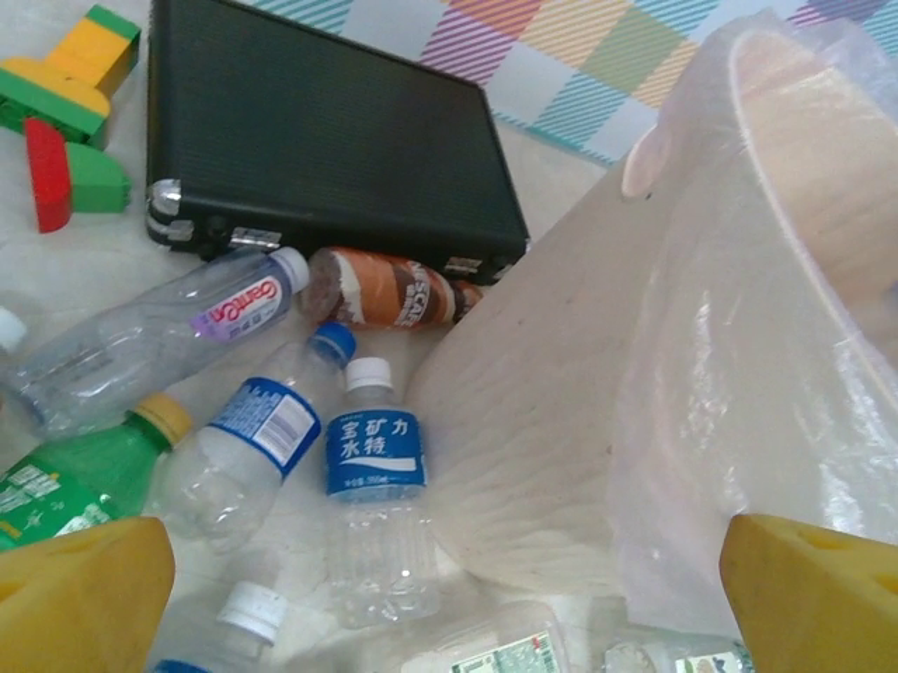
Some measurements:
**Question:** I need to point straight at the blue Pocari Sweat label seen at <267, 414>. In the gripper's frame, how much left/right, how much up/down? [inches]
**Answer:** 3.8 in to the left and 3.9 in down

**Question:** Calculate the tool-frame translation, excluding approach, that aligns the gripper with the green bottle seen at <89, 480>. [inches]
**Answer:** 6.4 in to the left and 3.8 in down

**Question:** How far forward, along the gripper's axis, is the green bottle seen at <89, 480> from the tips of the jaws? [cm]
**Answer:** 13.0 cm

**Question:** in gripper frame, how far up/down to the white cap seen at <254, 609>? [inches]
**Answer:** 6.7 in down

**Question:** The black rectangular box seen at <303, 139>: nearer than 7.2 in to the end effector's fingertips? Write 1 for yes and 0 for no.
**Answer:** 0

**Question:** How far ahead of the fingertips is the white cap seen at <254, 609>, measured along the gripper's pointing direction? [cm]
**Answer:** 11.9 cm

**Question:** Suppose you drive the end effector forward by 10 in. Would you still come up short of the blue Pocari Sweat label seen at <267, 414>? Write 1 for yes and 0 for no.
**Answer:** 0

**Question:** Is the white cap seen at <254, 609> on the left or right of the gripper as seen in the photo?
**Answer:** Left

